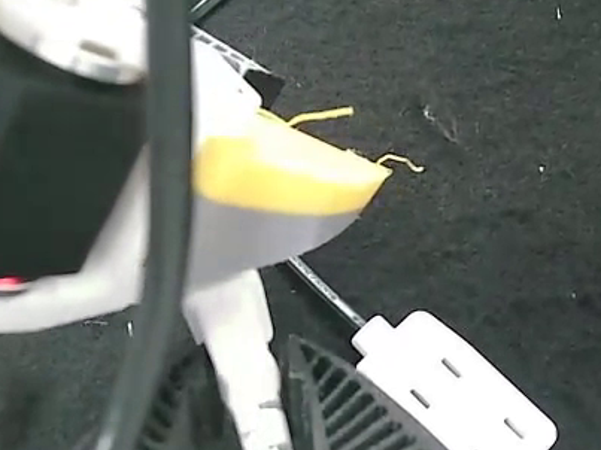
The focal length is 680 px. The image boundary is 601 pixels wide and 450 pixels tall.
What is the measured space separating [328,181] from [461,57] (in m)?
0.147

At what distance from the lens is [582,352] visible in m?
0.196

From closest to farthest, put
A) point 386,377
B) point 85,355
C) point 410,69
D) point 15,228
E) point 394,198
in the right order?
point 15,228, point 386,377, point 85,355, point 394,198, point 410,69

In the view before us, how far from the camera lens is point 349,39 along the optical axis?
24.7cm

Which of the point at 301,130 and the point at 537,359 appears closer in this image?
the point at 537,359

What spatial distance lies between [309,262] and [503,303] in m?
0.060

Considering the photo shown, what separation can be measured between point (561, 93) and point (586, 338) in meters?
0.088

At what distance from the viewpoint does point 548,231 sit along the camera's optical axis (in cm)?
21.3

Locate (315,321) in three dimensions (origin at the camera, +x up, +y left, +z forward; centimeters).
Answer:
(-2.9, -0.4, 20.1)

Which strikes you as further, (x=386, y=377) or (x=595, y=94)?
(x=595, y=94)

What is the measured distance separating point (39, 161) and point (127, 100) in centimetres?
1.4

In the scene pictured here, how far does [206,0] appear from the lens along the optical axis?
0.822 ft

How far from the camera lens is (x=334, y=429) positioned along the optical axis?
0.328ft

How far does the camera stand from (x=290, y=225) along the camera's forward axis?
0.115 metres

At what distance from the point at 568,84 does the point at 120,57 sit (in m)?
0.190

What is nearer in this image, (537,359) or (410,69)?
(537,359)

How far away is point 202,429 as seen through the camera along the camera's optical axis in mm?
105

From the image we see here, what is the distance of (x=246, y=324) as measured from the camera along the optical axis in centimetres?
12.0

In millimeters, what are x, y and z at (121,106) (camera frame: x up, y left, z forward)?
(16, 24, 91)

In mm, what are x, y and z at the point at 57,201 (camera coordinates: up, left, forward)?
(3, 34, 95)

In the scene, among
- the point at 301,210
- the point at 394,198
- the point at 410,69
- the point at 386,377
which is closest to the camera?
the point at 301,210

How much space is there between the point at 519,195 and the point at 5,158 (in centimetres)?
17.0

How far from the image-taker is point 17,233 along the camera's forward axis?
0.310 feet
